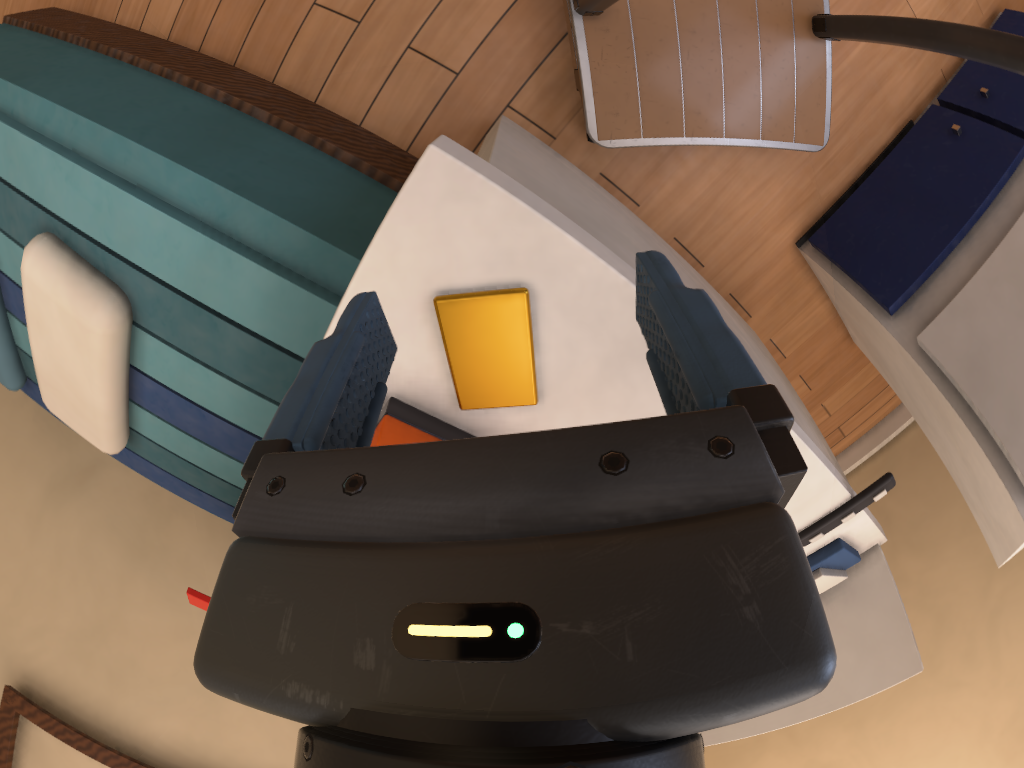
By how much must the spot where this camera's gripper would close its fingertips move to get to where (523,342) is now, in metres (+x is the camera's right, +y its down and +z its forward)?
(0.008, 0.006, 0.097)

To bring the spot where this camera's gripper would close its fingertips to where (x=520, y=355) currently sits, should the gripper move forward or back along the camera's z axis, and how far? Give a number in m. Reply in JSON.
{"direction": "forward", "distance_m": 0.104}

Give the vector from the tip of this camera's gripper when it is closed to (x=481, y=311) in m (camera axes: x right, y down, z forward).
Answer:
(-0.016, -0.011, 0.083)

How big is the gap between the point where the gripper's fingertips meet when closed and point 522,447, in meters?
0.09

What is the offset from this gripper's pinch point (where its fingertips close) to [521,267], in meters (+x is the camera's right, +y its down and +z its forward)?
(0.007, -0.033, 0.071)

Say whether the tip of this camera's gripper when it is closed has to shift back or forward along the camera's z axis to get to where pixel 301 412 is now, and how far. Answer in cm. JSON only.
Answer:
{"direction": "back", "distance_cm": 5.2}

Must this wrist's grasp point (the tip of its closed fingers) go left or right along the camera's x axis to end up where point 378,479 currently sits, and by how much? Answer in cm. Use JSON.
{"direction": "left", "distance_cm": 2.1}

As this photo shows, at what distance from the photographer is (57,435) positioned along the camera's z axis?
744 mm

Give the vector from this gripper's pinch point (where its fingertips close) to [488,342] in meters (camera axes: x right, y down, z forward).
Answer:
(-0.012, 0.006, 0.097)

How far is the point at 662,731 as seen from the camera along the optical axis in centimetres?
3.3

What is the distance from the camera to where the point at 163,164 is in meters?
0.35

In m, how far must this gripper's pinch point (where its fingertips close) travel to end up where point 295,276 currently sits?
0.43

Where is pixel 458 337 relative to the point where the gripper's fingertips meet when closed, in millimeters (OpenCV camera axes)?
(-30, 3, 95)

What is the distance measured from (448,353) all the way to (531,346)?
0.167 ft

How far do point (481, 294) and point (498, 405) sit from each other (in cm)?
8.5

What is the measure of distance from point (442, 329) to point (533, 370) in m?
0.06

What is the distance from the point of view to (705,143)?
67.9 cm

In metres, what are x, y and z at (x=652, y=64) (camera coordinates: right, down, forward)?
(0.261, -0.592, 0.582)

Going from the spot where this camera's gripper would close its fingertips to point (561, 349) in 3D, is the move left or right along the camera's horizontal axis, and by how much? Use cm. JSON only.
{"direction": "right", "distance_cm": 3.3}

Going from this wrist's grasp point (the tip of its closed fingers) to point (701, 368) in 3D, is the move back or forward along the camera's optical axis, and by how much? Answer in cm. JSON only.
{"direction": "back", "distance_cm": 6.2}
